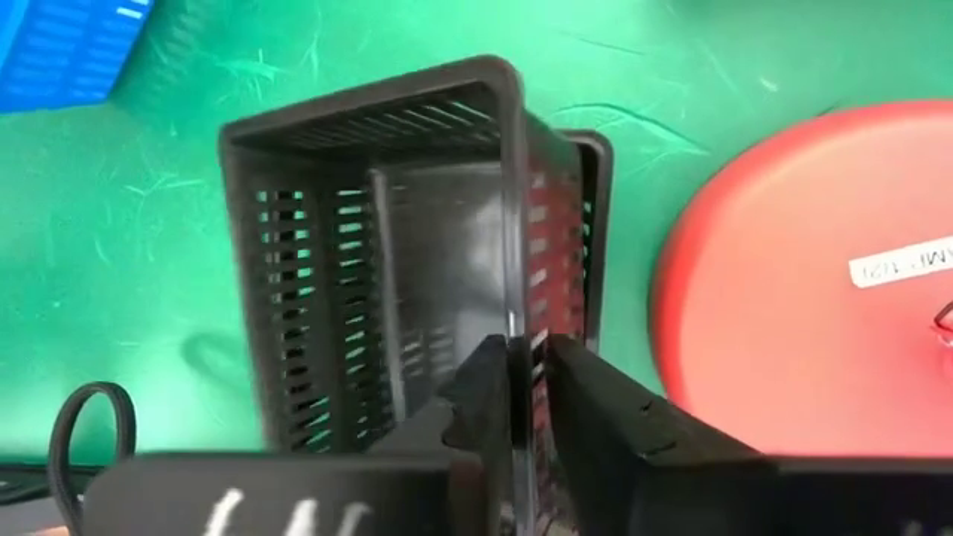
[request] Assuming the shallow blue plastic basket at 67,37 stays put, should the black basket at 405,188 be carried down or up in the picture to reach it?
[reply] up
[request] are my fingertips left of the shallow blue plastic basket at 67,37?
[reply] no
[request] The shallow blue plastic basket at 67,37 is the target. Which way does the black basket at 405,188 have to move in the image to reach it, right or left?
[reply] left
